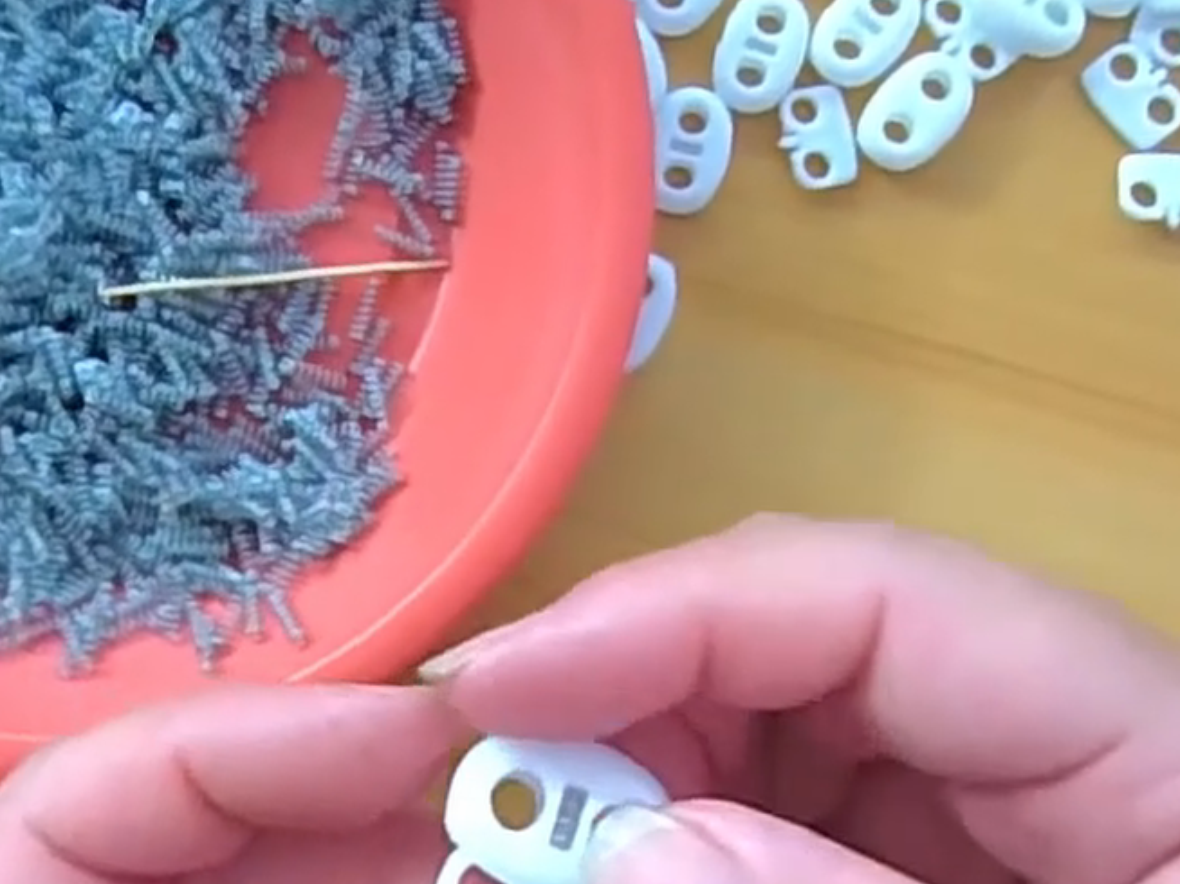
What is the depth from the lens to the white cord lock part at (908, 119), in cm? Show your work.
Edges: (965, 63), (868, 160)
Actual size across the view ≈ 2.4 cm
Apparent size = √((965 - 868)² + (160 - 63)²) = 137 px
Focal length ≈ 1330 px
Depth = focal length · actual size / apparent size = 1330 · 2.4 / 137 = 23.3 cm
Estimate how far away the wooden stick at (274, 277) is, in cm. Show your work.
Edges: (98, 292), (450, 262)
Actual size across the view ≈ 6.3 cm
Apparent size = √((450 - 98)² + (292 - 262)²) = 353 px
Depth = focal length · actual size / apparent size = 1330 · 6.3 / 353 = 23.7 cm
